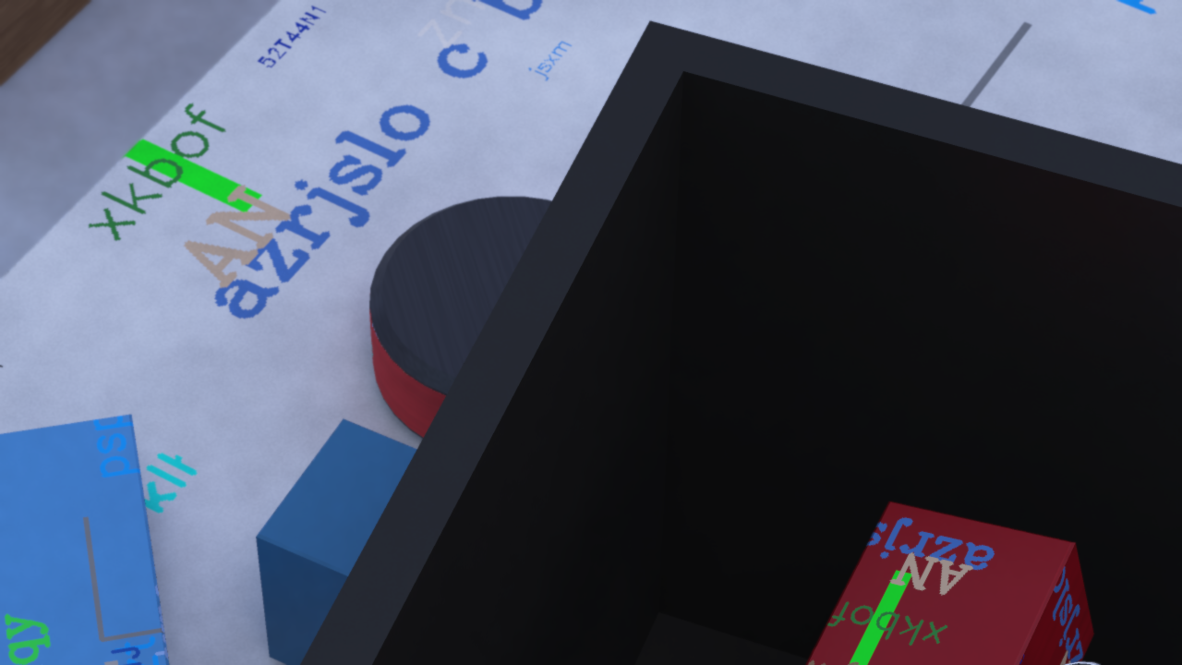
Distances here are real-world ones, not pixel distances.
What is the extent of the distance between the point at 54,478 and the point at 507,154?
0.703 feet

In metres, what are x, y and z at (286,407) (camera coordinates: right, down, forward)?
(-0.093, 0.023, 0.971)

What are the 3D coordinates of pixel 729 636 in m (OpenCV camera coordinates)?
(0.040, 0.088, 0.912)

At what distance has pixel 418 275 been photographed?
37.79 inches

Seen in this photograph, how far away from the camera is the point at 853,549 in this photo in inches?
33.96

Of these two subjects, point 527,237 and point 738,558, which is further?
point 527,237

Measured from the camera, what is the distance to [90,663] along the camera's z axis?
2.818ft

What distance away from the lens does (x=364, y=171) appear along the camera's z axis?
40.84 inches

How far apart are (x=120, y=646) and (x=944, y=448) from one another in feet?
0.756

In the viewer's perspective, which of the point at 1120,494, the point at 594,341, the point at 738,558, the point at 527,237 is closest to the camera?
the point at 594,341

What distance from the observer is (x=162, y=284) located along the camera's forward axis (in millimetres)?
1004

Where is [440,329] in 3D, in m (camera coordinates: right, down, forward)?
(-0.045, -0.001, 0.946)

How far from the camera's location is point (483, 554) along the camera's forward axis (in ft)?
2.302

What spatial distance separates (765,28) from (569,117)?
0.263 ft

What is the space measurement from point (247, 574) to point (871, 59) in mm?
294

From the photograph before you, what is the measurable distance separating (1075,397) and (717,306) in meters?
0.094

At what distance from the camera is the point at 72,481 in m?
0.900

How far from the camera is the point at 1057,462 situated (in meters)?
0.806

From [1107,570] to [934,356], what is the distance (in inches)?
3.25

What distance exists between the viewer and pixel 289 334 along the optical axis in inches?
38.98

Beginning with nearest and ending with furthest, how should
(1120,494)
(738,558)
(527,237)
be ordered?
(1120,494) → (738,558) → (527,237)

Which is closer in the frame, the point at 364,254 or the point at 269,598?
the point at 269,598
